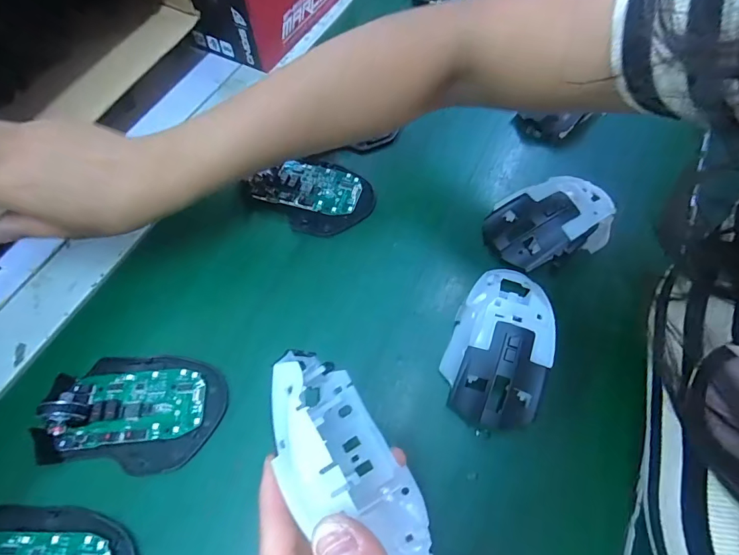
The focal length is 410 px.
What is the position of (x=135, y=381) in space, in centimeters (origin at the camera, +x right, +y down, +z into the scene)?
(-16.2, 7.2, 28.6)

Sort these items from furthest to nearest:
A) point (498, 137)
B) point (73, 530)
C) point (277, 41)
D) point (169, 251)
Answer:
point (277, 41)
point (498, 137)
point (169, 251)
point (73, 530)

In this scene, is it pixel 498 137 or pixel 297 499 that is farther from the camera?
pixel 498 137

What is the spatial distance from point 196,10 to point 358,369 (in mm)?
377

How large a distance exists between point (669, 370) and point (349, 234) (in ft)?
0.76

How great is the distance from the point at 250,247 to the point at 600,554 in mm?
323

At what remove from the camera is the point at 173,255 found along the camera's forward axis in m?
0.34

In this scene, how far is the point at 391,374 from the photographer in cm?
31.9

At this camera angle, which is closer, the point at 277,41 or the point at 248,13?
the point at 248,13

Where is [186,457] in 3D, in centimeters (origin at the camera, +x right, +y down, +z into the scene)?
(-11.8, 11.6, 26.8)

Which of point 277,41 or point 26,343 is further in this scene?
point 277,41

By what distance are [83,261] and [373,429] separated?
27.6 centimetres

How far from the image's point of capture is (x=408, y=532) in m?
0.19

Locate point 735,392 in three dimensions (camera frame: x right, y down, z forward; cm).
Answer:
(16.7, 5.2, 18.9)

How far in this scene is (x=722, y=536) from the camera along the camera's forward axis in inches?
6.88

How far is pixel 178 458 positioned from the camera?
267mm

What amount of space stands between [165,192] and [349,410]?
0.617ft

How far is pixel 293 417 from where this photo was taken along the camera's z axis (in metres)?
0.17

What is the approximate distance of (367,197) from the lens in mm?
360

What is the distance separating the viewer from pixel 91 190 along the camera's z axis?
0.26 metres

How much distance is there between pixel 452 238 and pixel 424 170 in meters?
0.07

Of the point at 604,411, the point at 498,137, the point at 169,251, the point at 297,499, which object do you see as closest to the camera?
the point at 297,499

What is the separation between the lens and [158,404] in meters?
0.28
